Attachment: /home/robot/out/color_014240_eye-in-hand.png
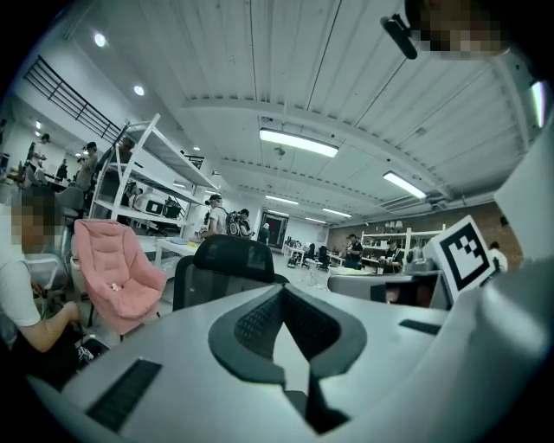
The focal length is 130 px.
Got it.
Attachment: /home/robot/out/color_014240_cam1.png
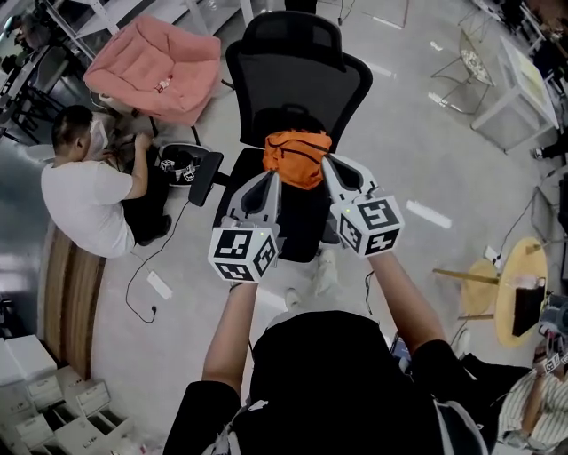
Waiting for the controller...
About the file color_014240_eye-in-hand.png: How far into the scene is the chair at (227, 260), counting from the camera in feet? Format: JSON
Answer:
{"estimate_ft": 1.7}
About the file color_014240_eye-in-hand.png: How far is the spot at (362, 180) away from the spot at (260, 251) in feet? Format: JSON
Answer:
{"estimate_ft": 10.6}
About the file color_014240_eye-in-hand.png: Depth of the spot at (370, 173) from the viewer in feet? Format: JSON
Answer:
{"estimate_ft": 7.9}
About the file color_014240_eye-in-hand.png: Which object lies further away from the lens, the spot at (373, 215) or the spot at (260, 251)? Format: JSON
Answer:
{"estimate": "spot at (373, 215)"}
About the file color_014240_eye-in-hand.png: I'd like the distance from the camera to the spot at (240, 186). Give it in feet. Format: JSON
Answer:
{"estimate_ft": 15.0}
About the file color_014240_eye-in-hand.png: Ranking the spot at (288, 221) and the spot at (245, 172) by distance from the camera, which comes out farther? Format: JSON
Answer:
{"estimate": "spot at (288, 221)"}
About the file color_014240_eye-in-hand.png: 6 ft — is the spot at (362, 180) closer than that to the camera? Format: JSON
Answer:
{"estimate": false}
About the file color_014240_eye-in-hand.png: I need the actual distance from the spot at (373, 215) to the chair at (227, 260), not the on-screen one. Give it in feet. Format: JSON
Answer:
{"estimate_ft": 16.4}
